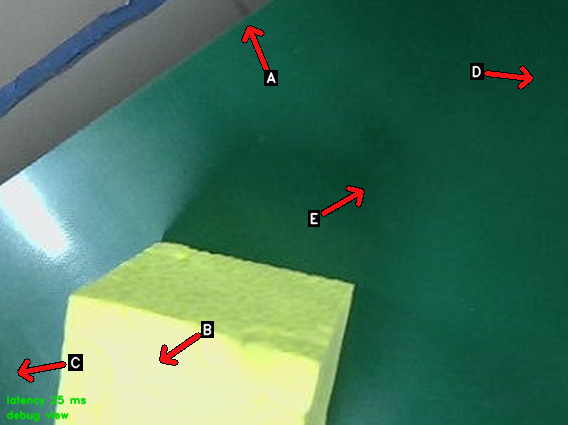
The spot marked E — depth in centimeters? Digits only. 21.2
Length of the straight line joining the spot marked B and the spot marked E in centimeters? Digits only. 7.2
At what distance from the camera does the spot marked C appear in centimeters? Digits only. 24.2
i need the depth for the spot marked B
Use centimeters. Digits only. 17.6
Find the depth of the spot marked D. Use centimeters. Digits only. 19.8
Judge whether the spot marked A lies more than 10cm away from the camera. Yes
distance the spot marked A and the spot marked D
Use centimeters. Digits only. 7.6
